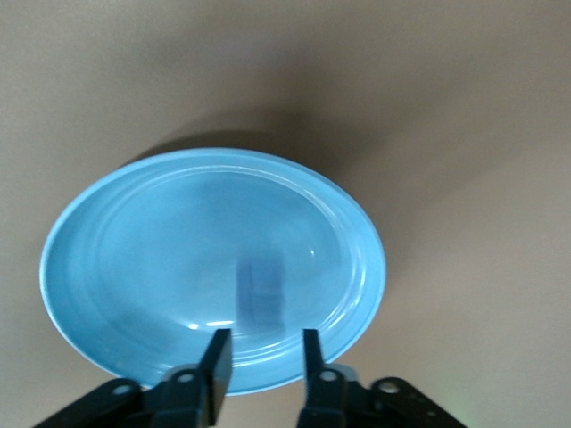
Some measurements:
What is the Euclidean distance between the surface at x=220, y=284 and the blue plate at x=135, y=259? My estimate is 55 mm.
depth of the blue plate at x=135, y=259 Close to 208 mm.
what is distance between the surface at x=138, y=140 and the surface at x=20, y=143 I get 57 mm.
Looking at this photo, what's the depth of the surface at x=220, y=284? I'd estimate 227 mm.
